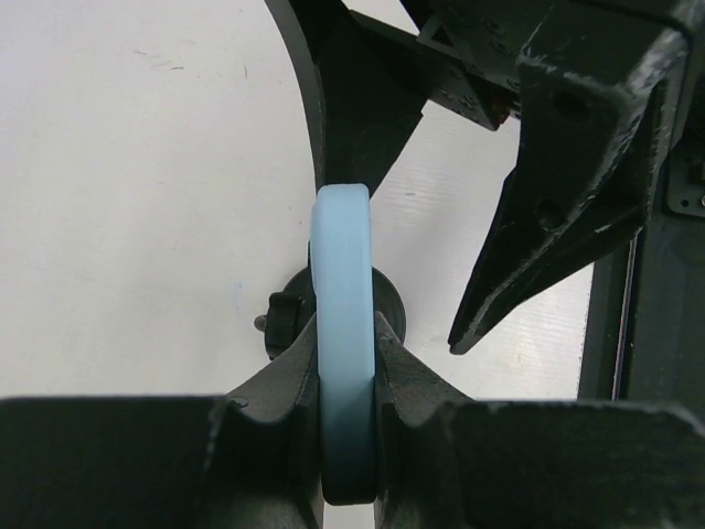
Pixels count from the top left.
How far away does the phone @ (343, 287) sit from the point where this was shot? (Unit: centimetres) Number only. 9.0
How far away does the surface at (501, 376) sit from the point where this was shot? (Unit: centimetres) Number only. 35.7
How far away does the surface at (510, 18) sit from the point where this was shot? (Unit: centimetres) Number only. 9.2
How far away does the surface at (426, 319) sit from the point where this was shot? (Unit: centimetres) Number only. 36.6
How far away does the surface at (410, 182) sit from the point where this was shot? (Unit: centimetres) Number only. 38.1
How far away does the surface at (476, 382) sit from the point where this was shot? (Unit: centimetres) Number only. 35.8
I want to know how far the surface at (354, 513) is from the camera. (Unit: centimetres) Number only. 34.7
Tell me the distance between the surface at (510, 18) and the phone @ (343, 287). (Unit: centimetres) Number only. 6.7
